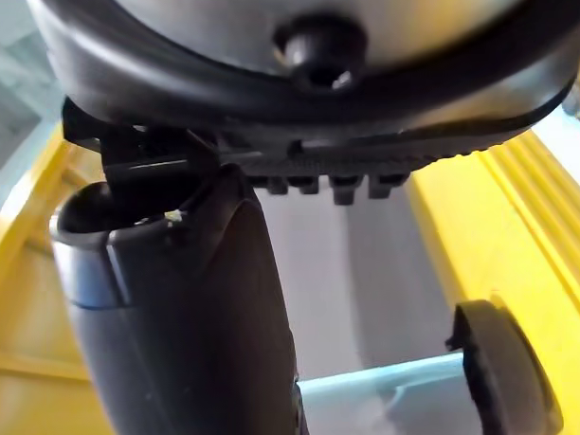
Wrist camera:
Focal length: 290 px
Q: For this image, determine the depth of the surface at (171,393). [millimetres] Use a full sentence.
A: In camera coordinates, the surface at (171,393) has a depth of 61 mm.
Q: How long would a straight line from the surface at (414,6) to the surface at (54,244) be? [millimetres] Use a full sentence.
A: The Euclidean distance from the surface at (414,6) to the surface at (54,244) measures 77 mm.
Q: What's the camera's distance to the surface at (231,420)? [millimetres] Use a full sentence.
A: The surface at (231,420) has a depth from the camera of 66 mm.
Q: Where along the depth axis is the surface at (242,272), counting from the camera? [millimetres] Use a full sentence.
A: The surface at (242,272) has a depth from the camera of 68 mm.
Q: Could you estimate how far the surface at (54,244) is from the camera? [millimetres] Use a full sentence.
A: Seen from the camera, the surface at (54,244) lies at a depth of 56 mm.
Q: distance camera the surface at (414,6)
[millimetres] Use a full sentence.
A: In camera coordinates, the surface at (414,6) has a depth of 46 mm.
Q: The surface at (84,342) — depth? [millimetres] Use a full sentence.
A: The range from the camera to the surface at (84,342) is 59 mm.
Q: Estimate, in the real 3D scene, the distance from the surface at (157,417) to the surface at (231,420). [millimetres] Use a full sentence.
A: The surface at (231,420) lies at a distance from the surface at (157,417) of about 16 mm.
